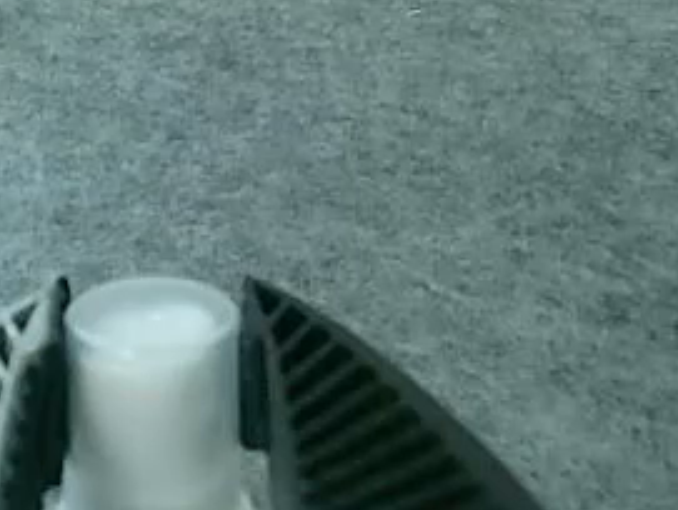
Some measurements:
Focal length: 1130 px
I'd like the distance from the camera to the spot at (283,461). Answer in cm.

10.5

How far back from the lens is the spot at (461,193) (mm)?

370

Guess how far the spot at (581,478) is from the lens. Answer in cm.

31.1

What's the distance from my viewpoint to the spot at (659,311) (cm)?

35.0

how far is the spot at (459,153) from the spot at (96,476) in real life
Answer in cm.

26.8

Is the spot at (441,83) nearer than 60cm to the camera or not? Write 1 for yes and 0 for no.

1

